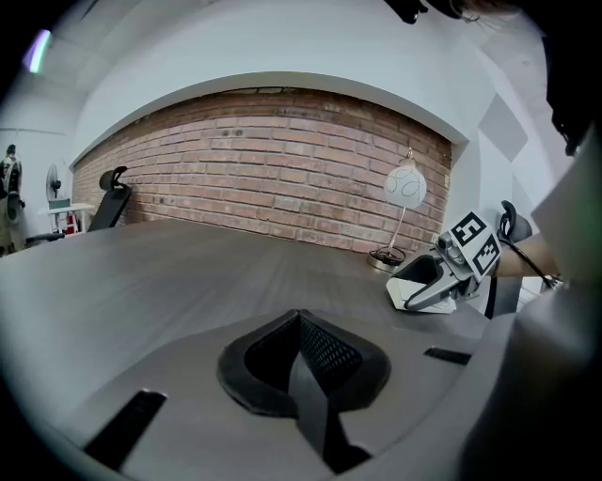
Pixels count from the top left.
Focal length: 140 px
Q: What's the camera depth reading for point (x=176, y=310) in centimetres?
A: 13.9 centimetres.
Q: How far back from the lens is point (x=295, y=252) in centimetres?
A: It's 46.5 centimetres away.
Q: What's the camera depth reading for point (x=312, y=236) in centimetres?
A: It's about 60.5 centimetres away.
